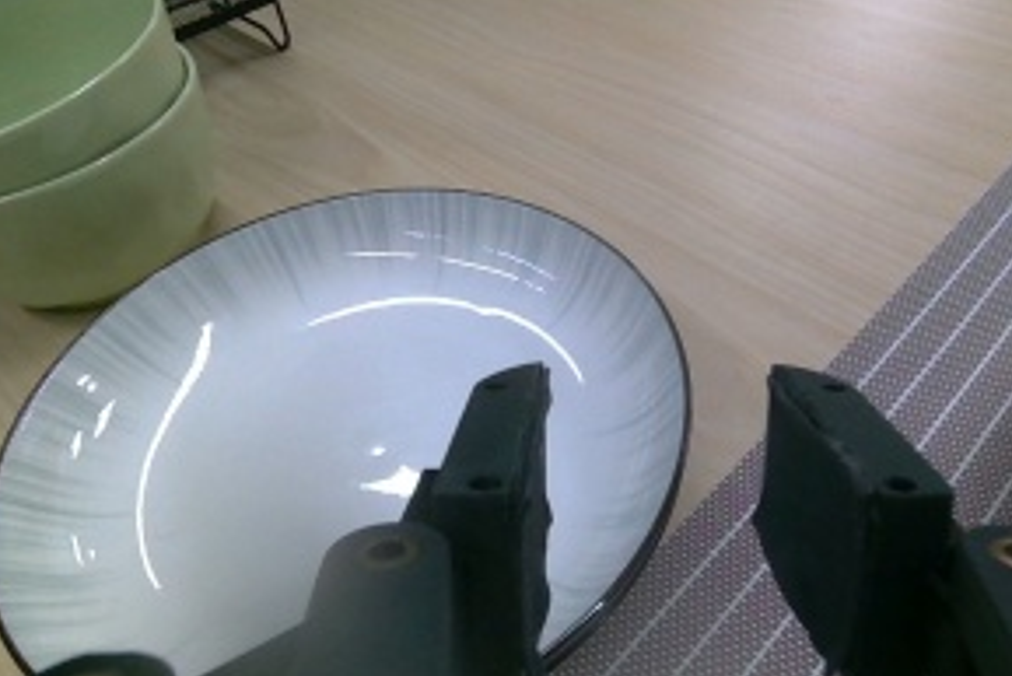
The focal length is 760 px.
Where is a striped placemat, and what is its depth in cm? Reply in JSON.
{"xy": [971, 278], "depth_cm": 27.2}
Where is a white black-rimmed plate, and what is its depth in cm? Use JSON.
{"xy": [323, 418], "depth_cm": 23.1}
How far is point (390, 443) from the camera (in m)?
0.22
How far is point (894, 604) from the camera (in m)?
0.07
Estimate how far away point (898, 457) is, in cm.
7.8
